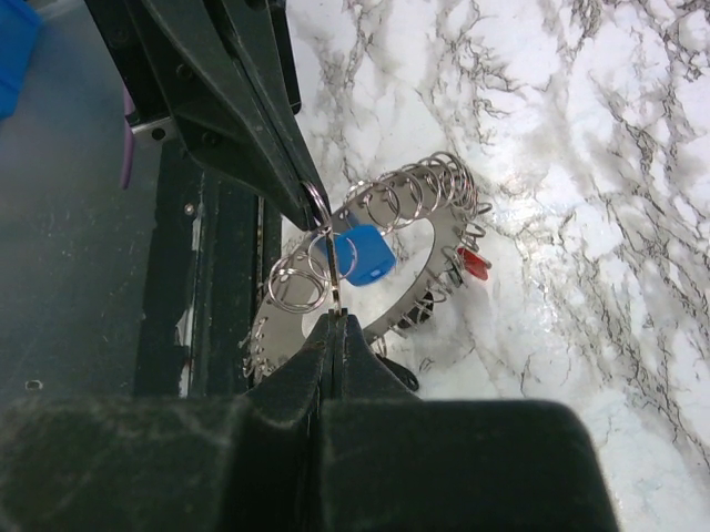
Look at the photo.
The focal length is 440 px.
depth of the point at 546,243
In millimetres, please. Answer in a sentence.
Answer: The point at 546,243 has a depth from the camera of 325 mm.
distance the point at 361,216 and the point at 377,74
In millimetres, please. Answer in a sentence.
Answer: From the point at 361,216 to the point at 377,74 it is 321 mm.
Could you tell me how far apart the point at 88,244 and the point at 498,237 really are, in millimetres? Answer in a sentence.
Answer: Taking depth into account, the point at 88,244 and the point at 498,237 are 446 mm apart.
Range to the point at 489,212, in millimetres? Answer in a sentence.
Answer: The image puts the point at 489,212 at a depth of 348 mm.
